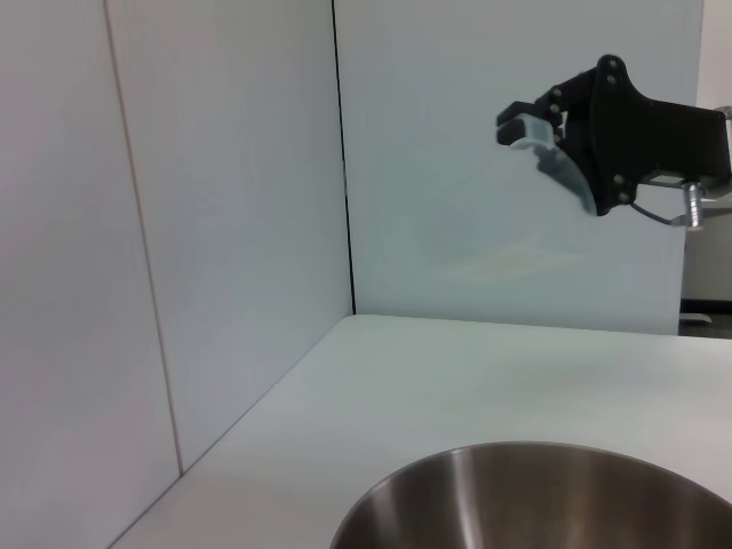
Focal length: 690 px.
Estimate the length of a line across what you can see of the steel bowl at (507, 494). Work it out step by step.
Actual size ~ 18.3 cm
Edge pixels: (364, 495), (716, 495)
Size in the image = 716 - 364 = 352 px
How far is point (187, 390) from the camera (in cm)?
57.6
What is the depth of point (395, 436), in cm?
62.1
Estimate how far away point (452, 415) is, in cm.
64.9
